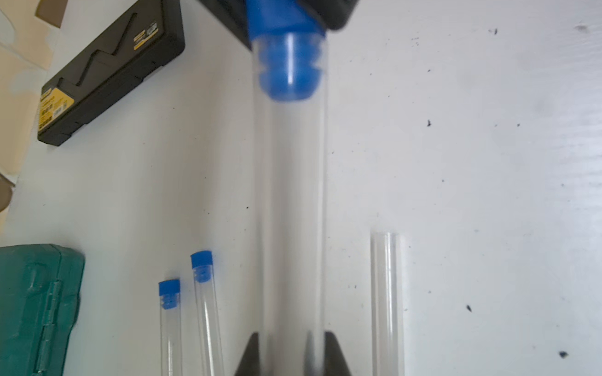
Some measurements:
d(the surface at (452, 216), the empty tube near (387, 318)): 7 cm
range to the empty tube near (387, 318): 18 cm
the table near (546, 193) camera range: 16 cm
